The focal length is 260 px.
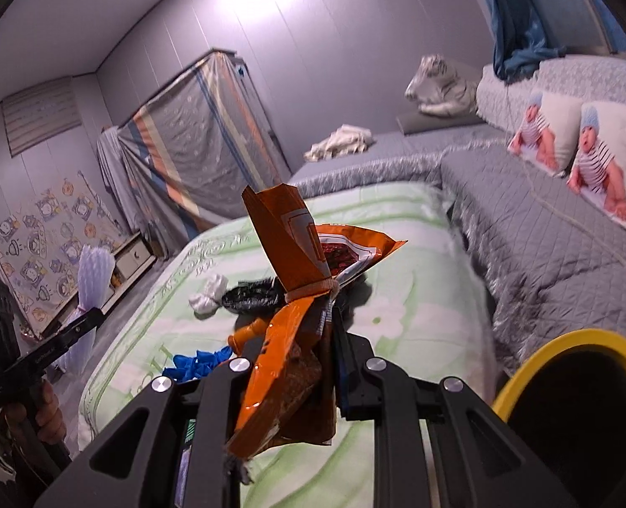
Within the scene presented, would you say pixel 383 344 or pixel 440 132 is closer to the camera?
pixel 383 344

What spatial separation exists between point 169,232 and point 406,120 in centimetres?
257.9

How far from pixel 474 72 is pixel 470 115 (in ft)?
1.406

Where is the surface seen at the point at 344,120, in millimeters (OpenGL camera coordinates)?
(282, 1174, -2034)

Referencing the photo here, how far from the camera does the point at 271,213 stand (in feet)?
0.356

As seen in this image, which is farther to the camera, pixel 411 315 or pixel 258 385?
pixel 411 315

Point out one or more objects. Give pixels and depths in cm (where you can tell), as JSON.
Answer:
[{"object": "orange snack bag", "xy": [296, 296], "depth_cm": 11.0}, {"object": "yellow-rimmed bin", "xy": [559, 346]}]

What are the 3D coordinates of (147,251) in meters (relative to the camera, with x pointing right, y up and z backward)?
(-2.070, 0.030, -2.756)

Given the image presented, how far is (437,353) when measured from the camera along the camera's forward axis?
23.0 centimetres

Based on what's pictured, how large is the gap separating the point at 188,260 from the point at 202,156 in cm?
164.3

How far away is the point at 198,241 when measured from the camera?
2.569 ft

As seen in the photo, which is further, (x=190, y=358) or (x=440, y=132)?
(x=440, y=132)

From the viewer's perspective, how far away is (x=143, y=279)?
8.278 feet

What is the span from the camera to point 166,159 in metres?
2.038

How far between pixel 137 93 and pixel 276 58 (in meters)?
1.890

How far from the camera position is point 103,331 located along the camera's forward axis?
182.1 cm

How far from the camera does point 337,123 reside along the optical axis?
2.062 metres

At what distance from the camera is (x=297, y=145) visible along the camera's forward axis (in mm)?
2261
